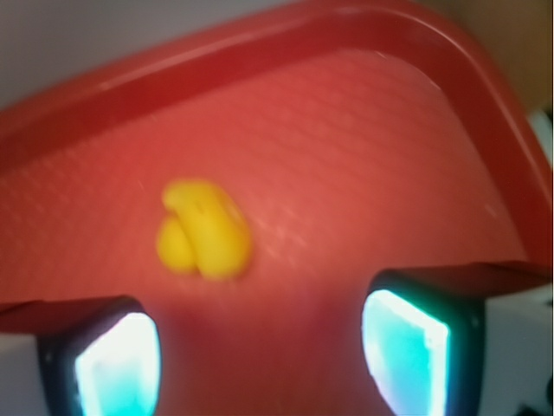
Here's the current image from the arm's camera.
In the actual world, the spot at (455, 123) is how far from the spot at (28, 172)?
0.187 m
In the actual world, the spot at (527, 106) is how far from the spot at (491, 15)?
0.038 m
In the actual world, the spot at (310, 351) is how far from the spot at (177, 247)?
0.059 m
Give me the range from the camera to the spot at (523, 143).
0.100 m
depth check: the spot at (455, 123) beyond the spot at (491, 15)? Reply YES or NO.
YES
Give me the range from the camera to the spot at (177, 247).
0.092 m
